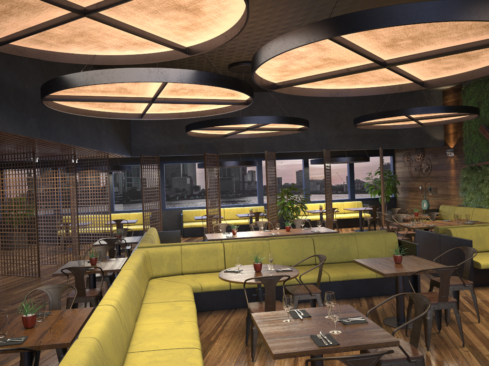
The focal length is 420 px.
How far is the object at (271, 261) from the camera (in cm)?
547.1
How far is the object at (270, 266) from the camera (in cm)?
508.7
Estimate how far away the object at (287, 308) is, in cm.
346.2
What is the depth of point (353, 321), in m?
3.386
